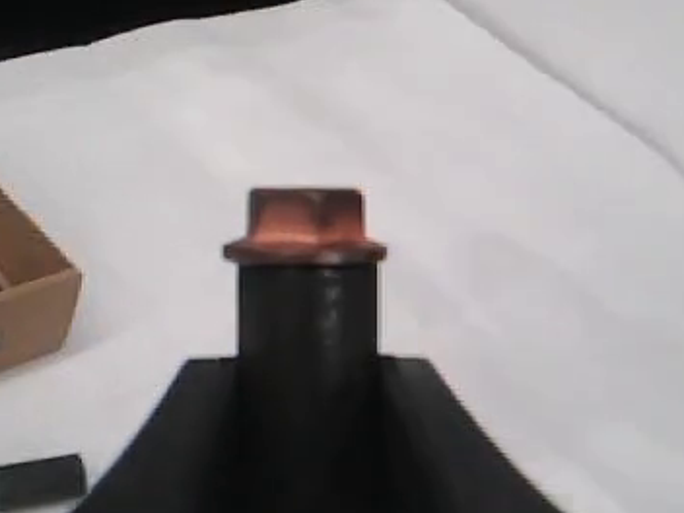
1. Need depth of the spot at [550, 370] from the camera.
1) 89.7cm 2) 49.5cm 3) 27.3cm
2) 49.5cm
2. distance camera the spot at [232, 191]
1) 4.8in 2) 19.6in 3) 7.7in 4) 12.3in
2) 19.6in
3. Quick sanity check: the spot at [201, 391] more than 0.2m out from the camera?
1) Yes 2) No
2) No
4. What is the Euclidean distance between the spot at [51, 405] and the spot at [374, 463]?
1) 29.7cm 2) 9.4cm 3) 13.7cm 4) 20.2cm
1) 29.7cm
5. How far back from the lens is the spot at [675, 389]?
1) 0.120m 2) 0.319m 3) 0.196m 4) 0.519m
4) 0.519m
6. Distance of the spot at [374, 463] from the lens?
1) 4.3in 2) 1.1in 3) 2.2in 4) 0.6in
1) 4.3in
